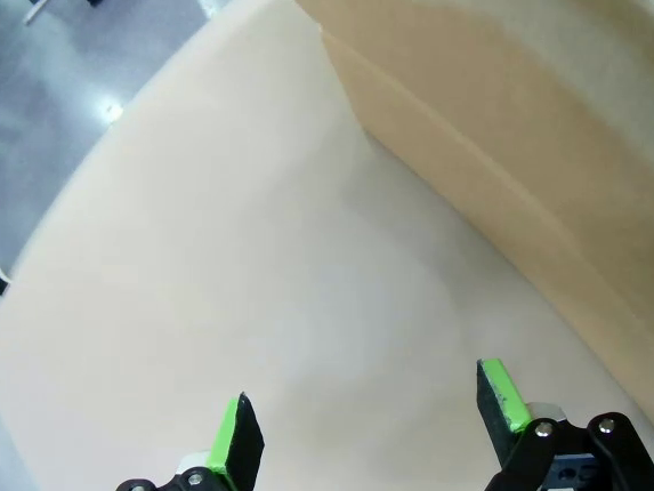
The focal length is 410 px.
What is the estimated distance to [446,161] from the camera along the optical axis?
175 millimetres

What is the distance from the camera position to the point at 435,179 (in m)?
0.227

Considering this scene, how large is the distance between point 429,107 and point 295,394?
0.193 meters

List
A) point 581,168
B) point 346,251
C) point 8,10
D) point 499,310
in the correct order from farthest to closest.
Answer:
point 8,10 > point 346,251 > point 499,310 > point 581,168

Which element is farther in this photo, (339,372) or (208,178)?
(208,178)

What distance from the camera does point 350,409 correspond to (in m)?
0.243

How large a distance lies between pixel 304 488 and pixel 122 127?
1.057ft

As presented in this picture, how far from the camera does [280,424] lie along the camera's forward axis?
25.2cm

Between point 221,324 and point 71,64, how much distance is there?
2034mm

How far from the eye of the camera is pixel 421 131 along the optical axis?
0.548 feet

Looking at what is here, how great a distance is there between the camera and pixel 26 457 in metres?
0.307

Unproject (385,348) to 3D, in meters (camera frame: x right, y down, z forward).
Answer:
(0.035, 0.063, 0.244)

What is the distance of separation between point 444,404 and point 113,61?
1.895 metres

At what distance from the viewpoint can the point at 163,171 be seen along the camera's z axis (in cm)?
30.2

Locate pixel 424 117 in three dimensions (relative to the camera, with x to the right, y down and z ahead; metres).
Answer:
(0.037, -0.049, 0.150)

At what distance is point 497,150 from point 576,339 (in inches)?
6.44

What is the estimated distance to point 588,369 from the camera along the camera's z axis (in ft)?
0.692

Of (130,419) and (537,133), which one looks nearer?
(537,133)

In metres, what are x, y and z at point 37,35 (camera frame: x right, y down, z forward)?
(-1.709, -1.253, 1.788)

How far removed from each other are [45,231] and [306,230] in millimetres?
265

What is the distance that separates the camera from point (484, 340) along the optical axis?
0.231m

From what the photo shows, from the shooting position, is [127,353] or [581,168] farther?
[127,353]

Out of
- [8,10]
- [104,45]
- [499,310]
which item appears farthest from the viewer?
[8,10]
